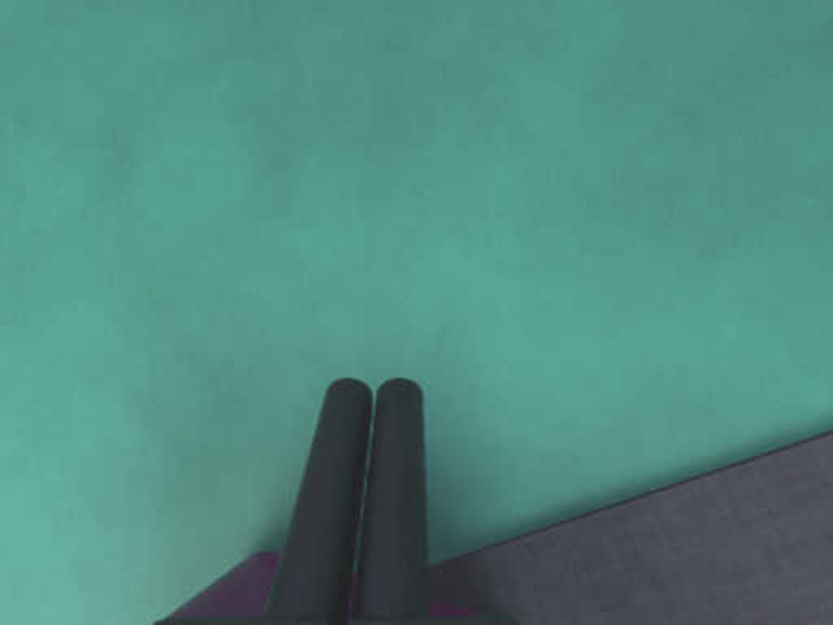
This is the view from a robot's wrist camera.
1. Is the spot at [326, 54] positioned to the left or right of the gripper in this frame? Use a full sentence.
Horizontally, the spot at [326, 54] is offset from the gripper to the left.
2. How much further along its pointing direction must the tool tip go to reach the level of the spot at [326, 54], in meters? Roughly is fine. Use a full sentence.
Looking down the gripper's axis, the fingertips are behind the spot at [326, 54] by 0.13 meters.
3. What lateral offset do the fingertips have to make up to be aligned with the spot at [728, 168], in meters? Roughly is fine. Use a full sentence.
The lateral move that lines the hand up with the spot at [728, 168] is 0.12 meters to the right.
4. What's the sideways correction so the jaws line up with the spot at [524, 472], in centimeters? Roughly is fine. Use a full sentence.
The side-to-side move that centers the gripper on the spot at [524, 472] is 5 centimeters to the right.
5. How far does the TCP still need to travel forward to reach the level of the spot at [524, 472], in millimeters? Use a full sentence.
The spot at [524, 472] lies ahead of the gripper tips, along the gripper axis, by 21 millimeters.
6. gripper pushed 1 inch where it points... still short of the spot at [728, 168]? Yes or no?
Yes.
